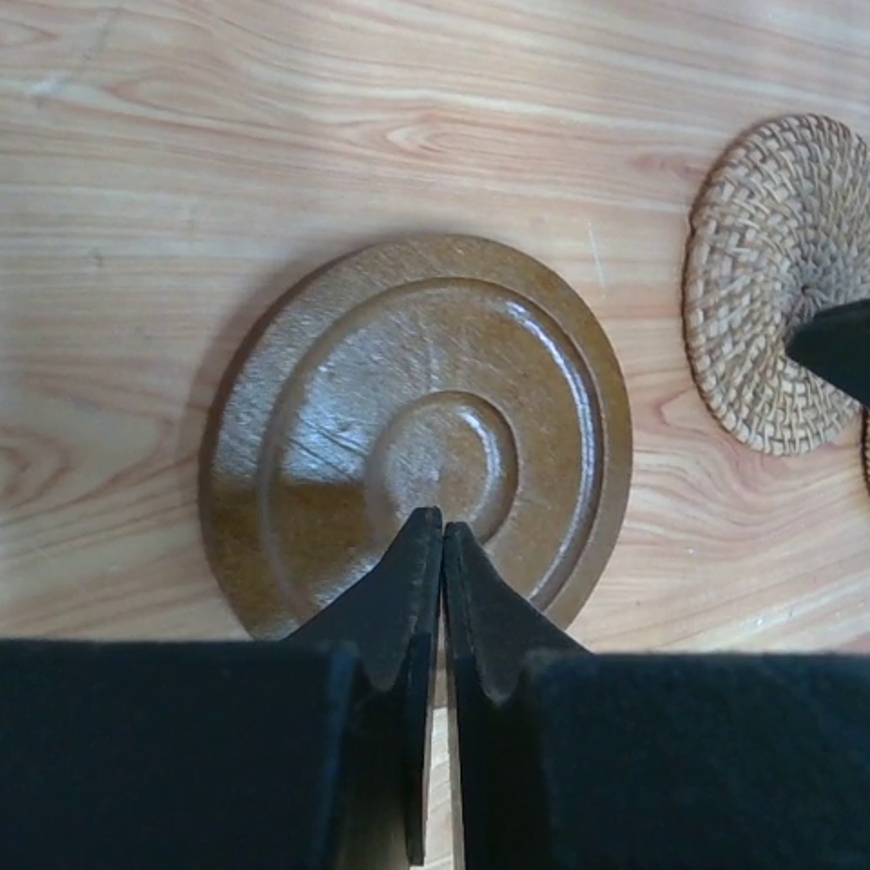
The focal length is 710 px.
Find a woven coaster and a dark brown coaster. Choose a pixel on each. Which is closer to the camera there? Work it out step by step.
Woven coaster: at (796, 222), depth ≈ 22.1 cm
Dark brown coaster: at (437, 370), depth ≈ 15.8 cm
Comparison: 15.8 < 22.1
Closer to the camera: dark brown coaster
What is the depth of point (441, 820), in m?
0.187
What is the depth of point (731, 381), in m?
0.212
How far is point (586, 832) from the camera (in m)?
0.029
